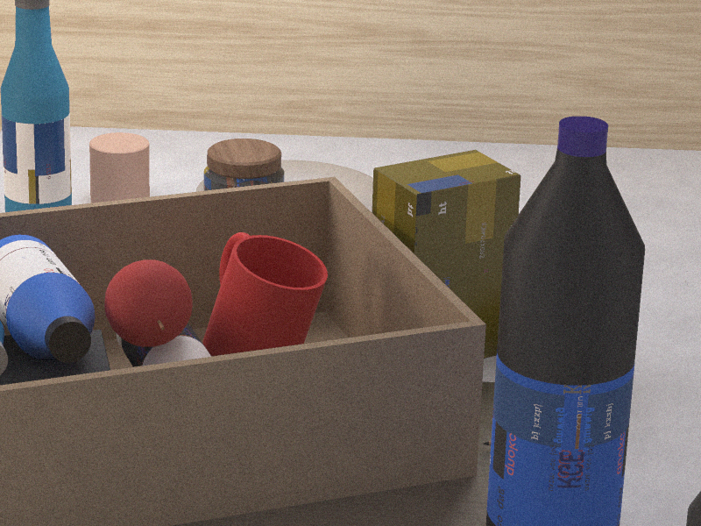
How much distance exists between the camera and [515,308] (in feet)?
4.274

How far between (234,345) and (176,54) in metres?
0.642

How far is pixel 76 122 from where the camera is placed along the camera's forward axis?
216.7 centimetres

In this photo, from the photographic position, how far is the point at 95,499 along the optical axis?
140.5cm

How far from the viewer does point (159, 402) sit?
1394 mm

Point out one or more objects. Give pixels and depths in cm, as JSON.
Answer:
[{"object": "mug", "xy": [261, 302], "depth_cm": 153.9}]

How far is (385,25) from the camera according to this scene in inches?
83.34

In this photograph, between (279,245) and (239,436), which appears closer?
(239,436)

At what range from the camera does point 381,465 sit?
1478 mm

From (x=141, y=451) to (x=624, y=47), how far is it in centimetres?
89.5

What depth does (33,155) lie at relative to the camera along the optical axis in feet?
6.050

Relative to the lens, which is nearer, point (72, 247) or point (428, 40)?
point (72, 247)

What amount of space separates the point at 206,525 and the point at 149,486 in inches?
2.01

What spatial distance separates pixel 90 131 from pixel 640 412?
2.534 ft

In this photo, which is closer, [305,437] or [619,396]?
[619,396]

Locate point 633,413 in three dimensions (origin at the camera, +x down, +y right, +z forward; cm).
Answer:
(11.5, 21.7, 161.1)

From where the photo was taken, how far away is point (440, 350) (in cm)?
145.9

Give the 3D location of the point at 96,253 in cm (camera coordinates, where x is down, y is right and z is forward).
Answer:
(-0.7, -20.1, 166.1)
